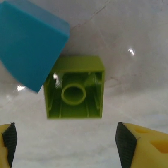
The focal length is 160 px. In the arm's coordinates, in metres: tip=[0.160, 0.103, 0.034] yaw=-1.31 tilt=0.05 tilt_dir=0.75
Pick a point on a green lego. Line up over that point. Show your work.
Green lego: at (75, 88)
Where the gripper would land: (66, 104)
Gap right in the image ≈ 0.006 m
Gap up in the image ≈ 0.022 m
Image right, in the arm's axes = (cos(yaw), sin(yaw)) = (cos(-1.31), sin(-1.31)) = (0.258, -0.966)
Image up, in the arm's axes = (-sin(yaw), cos(yaw)) = (0.966, 0.258)
Move = gap right × image right + gap up × image up = 0.006 × (0.258, -0.966) + 0.022 × (0.966, 0.258) = (0.023, 0.000) m
Goal = tip + move = (0.160, 0.103) + (0.023, 0.000) = (0.183, 0.103) m
Distance to move = √(0.023² + 0.000²) = 0.023 m
Lined up before moving (within 0.02 m)? 0.023 ≥ 0.02, so no
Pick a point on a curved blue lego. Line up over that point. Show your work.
Curved blue lego: at (28, 41)
Where the gripper would land: (66, 104)
Gap right in the image ≈ -0.014 m
Gap up in the image ≈ 0.055 m
Image right, in the arm's axes = (cos(yaw), sin(yaw)) = (cos(-1.31), sin(-1.31)) = (0.258, -0.966)
Image up, in the arm's axes = (-sin(yaw), cos(yaw)) = (0.966, 0.258)
Move = gap right × image right + gap up × image up = -0.014 × (0.258, -0.966) + 0.055 × (0.966, 0.258) = (0.050, 0.028) m
Goal = tip + move = (0.160, 0.103) + (0.050, 0.028) = (0.210, 0.131) m
Distance to move = √(0.050² + 0.028²) = 0.057 m
Lined up before moving (within 0.02 m)? 0.057 ≥ 0.02, so no
